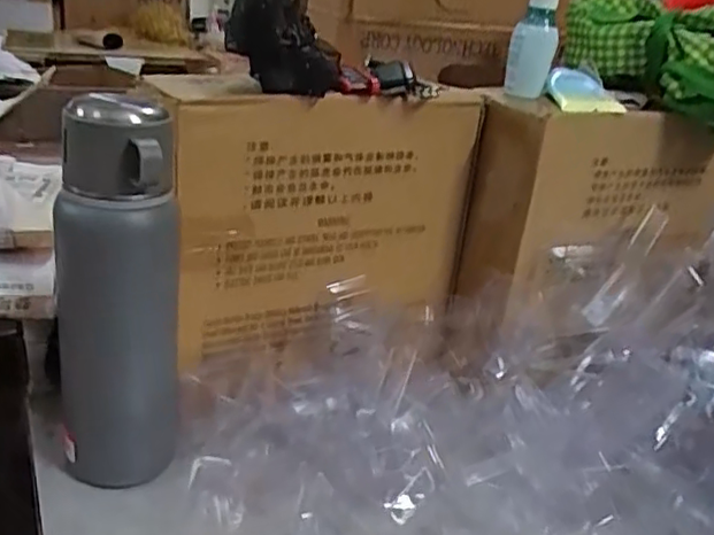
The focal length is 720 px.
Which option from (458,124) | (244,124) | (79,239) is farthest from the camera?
(458,124)

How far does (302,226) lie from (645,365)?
0.307 meters

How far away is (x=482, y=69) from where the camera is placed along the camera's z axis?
0.899 meters

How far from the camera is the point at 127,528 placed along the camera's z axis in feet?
1.613

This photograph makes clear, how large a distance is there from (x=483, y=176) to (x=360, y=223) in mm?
135

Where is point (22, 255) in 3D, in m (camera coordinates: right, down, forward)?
(-0.257, -0.009, 0.537)

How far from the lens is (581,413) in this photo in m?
0.582

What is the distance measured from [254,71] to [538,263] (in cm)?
30.7

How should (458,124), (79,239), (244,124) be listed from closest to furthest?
(79,239) < (244,124) < (458,124)

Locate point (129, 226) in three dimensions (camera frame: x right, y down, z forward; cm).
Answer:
(-15.0, -2.7, 46.6)

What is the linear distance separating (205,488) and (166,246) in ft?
0.584

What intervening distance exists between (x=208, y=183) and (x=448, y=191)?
22.8 cm

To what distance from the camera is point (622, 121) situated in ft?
2.134

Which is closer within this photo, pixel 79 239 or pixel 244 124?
pixel 79 239

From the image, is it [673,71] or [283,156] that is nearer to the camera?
[283,156]

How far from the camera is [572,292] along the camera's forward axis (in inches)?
27.70

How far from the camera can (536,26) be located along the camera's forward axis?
64.6cm

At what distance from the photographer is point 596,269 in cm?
71.2

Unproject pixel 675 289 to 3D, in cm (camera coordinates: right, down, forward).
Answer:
(25.6, 1.8, 59.7)

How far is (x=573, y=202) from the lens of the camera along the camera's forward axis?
25.88 inches

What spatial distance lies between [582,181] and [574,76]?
4.62 inches

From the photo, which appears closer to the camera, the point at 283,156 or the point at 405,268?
the point at 283,156

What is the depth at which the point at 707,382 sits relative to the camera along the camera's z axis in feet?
2.040
